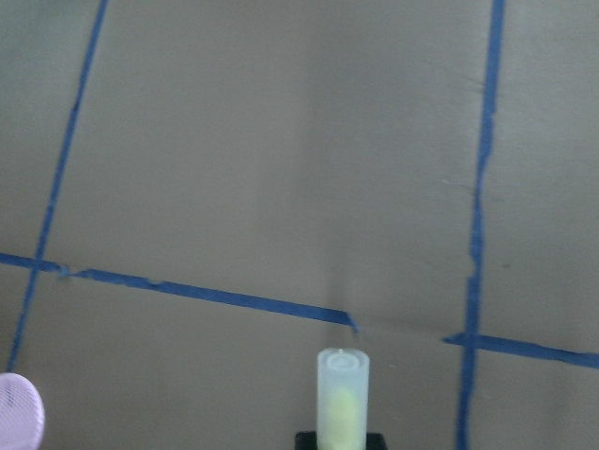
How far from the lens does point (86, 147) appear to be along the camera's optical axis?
0.445 meters

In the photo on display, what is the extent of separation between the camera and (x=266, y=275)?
0.368 metres

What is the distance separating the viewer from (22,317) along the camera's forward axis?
420 mm

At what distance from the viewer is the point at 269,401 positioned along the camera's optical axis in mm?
345

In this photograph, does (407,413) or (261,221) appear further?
(261,221)

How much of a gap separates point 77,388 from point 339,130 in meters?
0.326

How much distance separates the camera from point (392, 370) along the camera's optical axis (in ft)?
1.074

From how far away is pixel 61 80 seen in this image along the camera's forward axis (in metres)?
0.473

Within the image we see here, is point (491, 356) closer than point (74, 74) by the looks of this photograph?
Yes

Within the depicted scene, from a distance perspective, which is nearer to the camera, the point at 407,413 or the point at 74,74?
the point at 407,413

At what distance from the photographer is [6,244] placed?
0.444 meters

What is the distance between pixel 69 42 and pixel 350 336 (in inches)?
17.12

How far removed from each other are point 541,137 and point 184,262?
31.0 centimetres

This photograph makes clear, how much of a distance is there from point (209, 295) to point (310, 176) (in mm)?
134

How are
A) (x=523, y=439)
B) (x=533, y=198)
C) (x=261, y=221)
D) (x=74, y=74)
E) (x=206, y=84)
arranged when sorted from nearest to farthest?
1. (x=523, y=439)
2. (x=533, y=198)
3. (x=261, y=221)
4. (x=206, y=84)
5. (x=74, y=74)

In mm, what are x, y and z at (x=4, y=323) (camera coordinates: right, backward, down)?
(-287, -424, 96)

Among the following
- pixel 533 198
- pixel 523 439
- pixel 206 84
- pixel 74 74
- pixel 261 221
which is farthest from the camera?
pixel 74 74

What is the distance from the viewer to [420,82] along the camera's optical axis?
370mm

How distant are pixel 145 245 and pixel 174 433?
0.534 feet

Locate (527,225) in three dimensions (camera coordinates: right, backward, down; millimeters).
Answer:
(170, -325, 1)

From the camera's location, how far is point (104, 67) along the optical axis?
1.511 ft

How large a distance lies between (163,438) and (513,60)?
16.57 inches

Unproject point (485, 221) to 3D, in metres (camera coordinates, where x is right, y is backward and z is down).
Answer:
(0.142, -0.333, -0.003)
